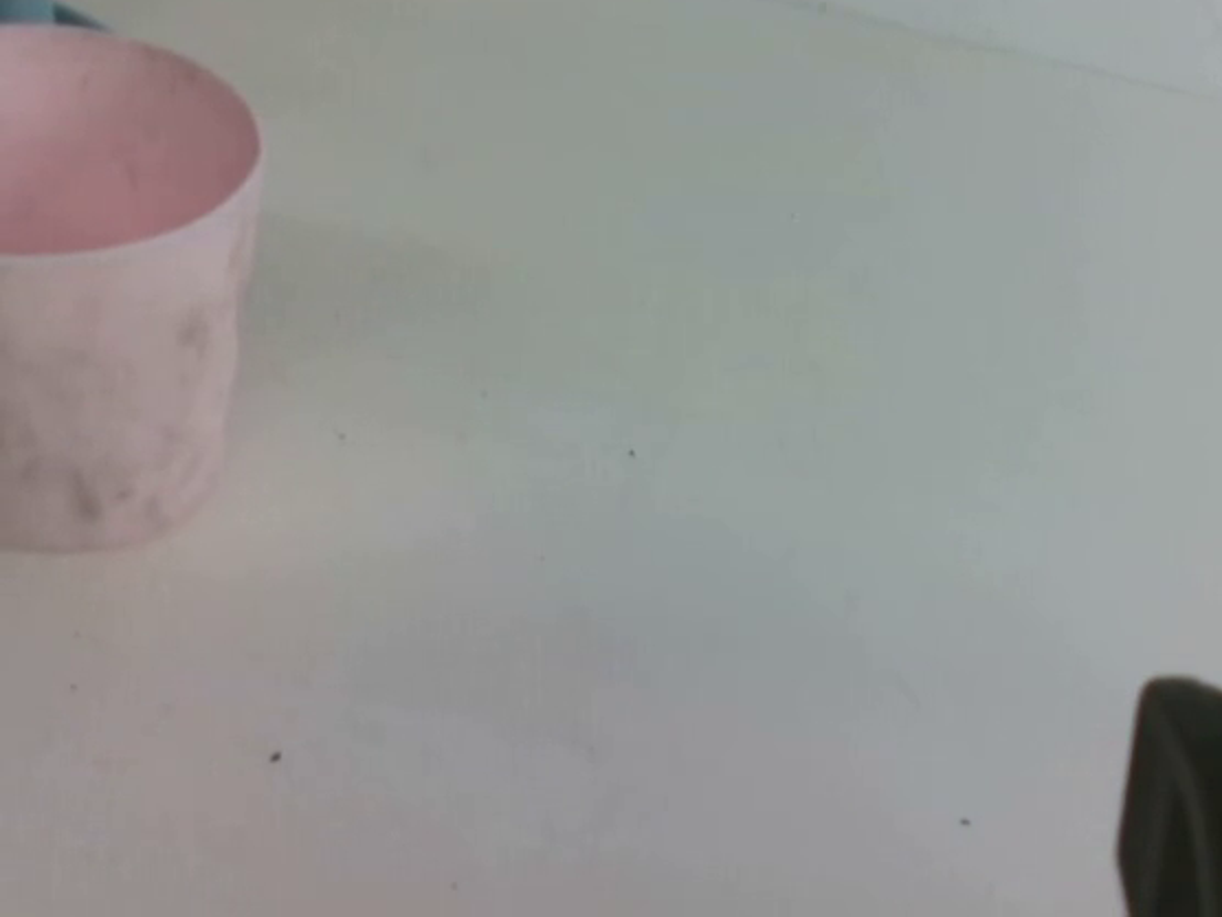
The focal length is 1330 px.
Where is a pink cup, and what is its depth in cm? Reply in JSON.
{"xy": [110, 291], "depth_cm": 23.0}
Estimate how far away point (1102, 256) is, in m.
0.472
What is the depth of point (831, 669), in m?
0.311
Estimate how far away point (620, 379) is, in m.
0.367
